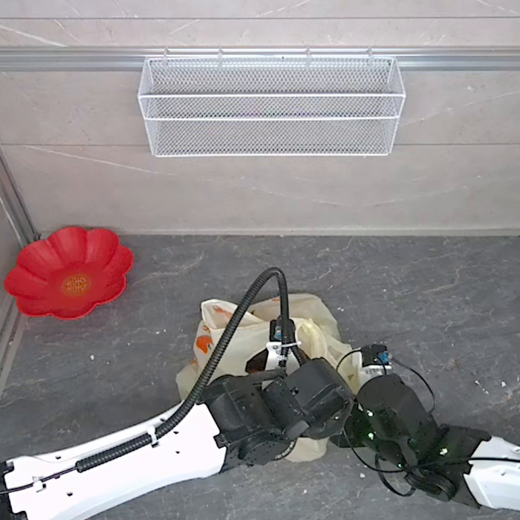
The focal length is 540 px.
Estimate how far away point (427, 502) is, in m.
0.86
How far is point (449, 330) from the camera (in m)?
1.07
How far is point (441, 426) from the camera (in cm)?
67.7
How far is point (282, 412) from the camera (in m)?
0.56
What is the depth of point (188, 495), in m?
0.86
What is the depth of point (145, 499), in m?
0.86
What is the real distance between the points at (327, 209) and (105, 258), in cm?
50.1
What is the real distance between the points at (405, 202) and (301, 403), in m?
0.77
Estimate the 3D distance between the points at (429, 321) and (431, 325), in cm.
1.0
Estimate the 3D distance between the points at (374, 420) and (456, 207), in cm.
71.3
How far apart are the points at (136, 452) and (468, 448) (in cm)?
37.7
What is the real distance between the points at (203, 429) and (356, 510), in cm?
46.3
